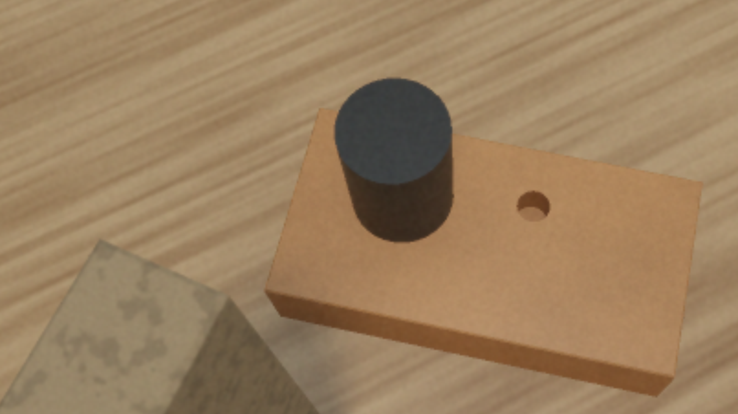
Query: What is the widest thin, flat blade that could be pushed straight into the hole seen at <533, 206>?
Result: roughly 0.4 inches
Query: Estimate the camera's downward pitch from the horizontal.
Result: roughly 67 degrees
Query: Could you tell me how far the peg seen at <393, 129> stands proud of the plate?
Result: roughly 1.5 inches
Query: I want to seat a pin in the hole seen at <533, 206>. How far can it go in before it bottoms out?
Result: roughly 0.4 inches
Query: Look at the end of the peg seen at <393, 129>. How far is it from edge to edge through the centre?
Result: roughly 1.1 inches
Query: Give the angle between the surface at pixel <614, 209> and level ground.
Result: roughly 0 degrees
